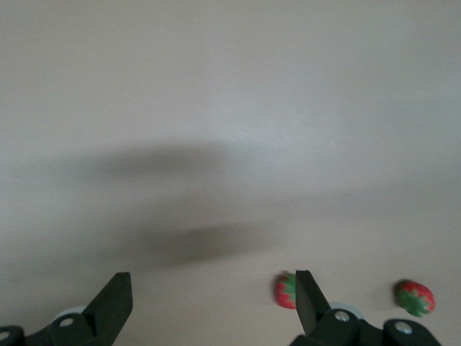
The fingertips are 5 inches off the table.
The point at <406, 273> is 0 inches above the table.
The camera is 11 inches above the table.
